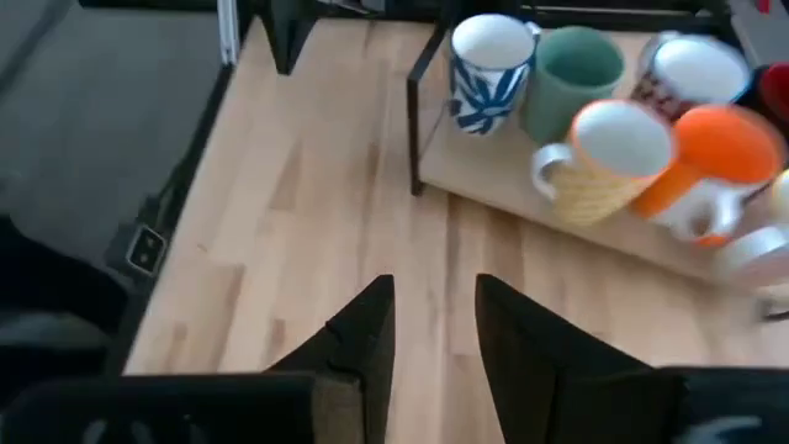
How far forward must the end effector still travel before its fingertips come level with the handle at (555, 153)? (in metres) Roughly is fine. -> Approx. 0.25 metres.
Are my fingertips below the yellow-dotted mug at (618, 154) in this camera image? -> Yes.
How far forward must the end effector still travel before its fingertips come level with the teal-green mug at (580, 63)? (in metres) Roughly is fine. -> Approx. 0.37 metres.
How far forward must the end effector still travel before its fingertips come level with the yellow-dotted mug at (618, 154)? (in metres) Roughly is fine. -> Approx. 0.25 metres.
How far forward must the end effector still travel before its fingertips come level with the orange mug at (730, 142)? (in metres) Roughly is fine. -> Approx. 0.26 metres.
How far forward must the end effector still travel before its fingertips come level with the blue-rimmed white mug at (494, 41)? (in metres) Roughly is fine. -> Approx. 0.34 metres.
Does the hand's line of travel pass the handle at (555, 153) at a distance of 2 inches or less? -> no
